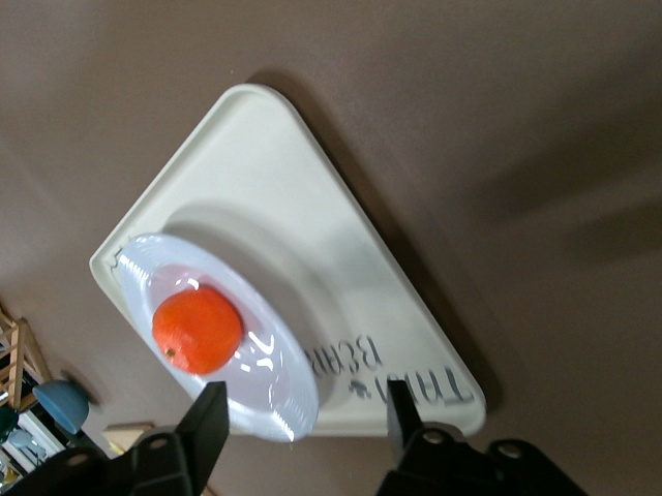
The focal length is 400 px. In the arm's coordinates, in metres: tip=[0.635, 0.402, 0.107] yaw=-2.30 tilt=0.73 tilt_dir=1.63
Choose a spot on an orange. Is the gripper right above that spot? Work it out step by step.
Orange: pixel (197, 324)
Where the gripper would land: (409, 261)
Gap right in the image ≈ -0.150 m
Gap up in the image ≈ -0.087 m
Image right, in the arm's axes = (cos(yaw), sin(yaw)) = (cos(-2.30), sin(-2.30)) = (-0.666, -0.746)
Image up, in the arm's axes = (-sin(yaw), cos(yaw)) = (0.746, -0.666)
Move = gap right · image right + gap up · image up = -0.150 · (-0.666, -0.746) + (-0.087) · (0.746, -0.666) = (0.035, 0.170) m
Goal = tip + move = (0.635, 0.402) + (0.035, 0.170) = (0.670, 0.572) m
Distance to move = √(0.035² + 0.170²) = 0.174 m
Lined up (within 0.02 m)? 0.174 ≥ 0.02, so no
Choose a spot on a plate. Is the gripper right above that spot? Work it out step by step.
Plate: pixel (263, 376)
Where the gripper would land: (409, 261)
Gap right in the image ≈ -0.122 m
Gap up in the image ≈ -0.169 m
Image right, in the arm's axes = (cos(yaw), sin(yaw)) = (cos(-2.30), sin(-2.30)) = (-0.666, -0.746)
Image up, in the arm's axes = (-sin(yaw), cos(yaw)) = (0.746, -0.666)
Move = gap right · image right + gap up · image up = -0.122 · (-0.666, -0.746) + (-0.169) · (0.746, -0.666) = (-0.045, 0.204) m
Goal = tip + move = (0.635, 0.402) + (-0.045, 0.204) = (0.590, 0.606) m
Distance to move = √((-0.045)² + 0.204²) = 0.209 m
Lined up (within 0.02 m)? 0.209 ≥ 0.02, so no
